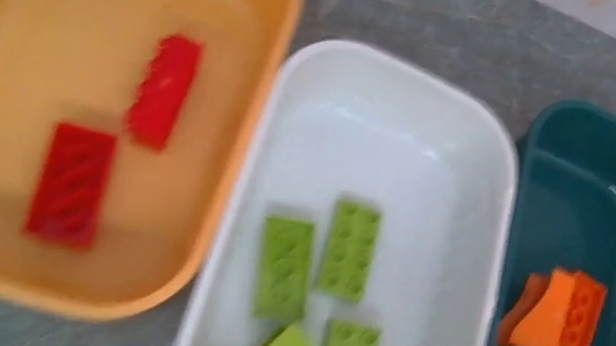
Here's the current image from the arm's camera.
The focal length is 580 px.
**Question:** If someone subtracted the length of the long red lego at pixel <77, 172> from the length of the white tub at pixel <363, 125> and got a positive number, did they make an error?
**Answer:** No

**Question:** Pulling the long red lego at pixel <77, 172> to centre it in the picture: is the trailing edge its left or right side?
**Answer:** Left

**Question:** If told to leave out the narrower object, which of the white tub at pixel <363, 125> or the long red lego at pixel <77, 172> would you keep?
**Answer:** The white tub

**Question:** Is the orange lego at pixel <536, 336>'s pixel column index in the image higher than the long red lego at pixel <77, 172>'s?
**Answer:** Yes

